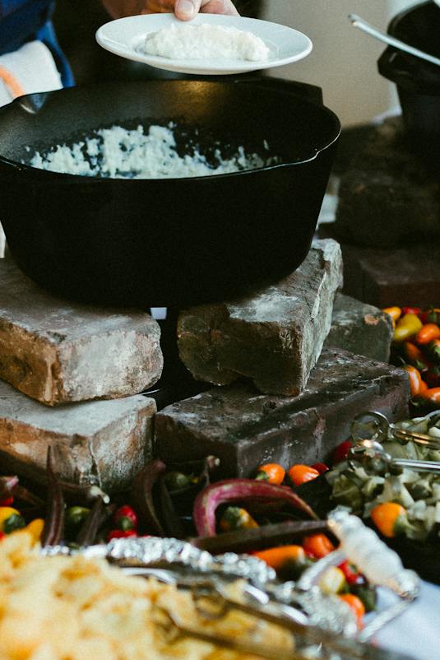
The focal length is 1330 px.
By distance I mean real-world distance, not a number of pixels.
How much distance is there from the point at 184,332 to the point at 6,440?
23cm

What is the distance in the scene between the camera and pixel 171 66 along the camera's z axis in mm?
1607

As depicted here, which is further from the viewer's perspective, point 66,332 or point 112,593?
point 66,332

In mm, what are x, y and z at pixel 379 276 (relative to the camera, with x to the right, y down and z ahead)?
(221, -74, 1830)

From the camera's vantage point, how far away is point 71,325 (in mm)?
1415

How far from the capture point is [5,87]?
6.85 feet

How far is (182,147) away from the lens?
1.72 m

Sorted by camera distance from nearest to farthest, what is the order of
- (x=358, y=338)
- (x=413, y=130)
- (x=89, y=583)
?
(x=89, y=583), (x=358, y=338), (x=413, y=130)

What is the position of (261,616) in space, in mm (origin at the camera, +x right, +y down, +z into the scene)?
(30, 203, 957)

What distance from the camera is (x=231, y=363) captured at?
146 cm

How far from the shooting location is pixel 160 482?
52.6 inches

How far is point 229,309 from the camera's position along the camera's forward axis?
1454 millimetres

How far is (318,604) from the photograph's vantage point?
1.01 metres

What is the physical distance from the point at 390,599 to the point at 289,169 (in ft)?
1.52

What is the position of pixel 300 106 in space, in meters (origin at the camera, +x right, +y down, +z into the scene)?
(0.10, -0.28, 1.65)

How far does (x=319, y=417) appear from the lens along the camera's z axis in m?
1.41

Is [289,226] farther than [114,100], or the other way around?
[114,100]

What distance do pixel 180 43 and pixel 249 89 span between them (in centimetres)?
11

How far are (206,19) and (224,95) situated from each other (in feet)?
0.45

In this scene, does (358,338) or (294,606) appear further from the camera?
(358,338)

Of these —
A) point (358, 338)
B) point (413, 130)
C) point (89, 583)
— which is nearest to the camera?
point (89, 583)

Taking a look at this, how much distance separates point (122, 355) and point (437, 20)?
3.47 ft

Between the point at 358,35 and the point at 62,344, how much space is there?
11.5 ft
